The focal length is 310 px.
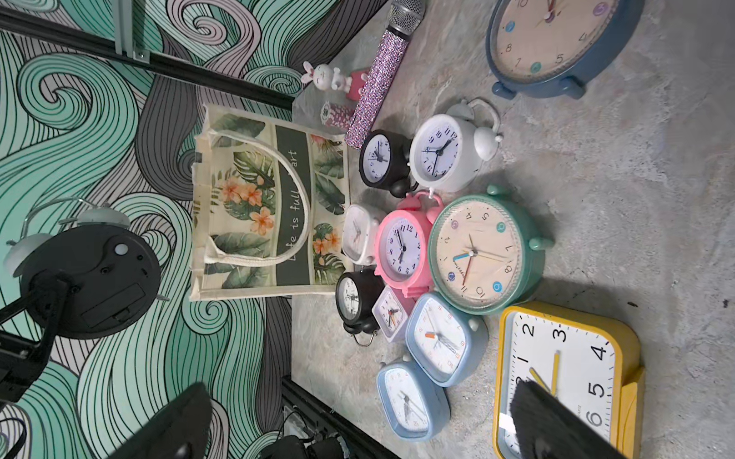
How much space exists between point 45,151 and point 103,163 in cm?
9.2

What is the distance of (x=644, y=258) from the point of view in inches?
10.31

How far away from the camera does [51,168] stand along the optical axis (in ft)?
1.96

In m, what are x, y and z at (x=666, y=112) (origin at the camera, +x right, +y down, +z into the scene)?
(0.241, -0.088, 0.256)

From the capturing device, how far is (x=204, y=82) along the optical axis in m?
0.75

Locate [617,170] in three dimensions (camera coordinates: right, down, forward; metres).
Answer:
(0.220, -0.049, 0.279)

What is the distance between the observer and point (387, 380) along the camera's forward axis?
1.456 feet

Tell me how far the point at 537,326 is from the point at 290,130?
0.46 m

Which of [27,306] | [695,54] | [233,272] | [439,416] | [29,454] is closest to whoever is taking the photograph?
[695,54]

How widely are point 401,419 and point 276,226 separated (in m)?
0.33

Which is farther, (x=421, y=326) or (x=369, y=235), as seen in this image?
(x=369, y=235)

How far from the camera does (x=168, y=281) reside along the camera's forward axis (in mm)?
702

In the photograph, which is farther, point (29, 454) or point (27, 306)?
point (29, 454)

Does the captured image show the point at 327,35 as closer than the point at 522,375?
No

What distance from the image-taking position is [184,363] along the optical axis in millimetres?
708

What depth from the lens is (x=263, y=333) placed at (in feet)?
2.70

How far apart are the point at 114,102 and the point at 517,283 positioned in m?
0.86

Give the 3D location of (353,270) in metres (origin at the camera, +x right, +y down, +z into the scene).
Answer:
(-0.026, 0.071, 0.572)

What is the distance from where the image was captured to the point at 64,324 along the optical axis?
0.30 metres

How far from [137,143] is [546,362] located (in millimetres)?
857

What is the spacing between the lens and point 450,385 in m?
0.36

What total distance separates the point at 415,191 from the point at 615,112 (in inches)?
9.56

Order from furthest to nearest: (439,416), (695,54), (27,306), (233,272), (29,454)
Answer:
(29,454)
(233,272)
(439,416)
(27,306)
(695,54)
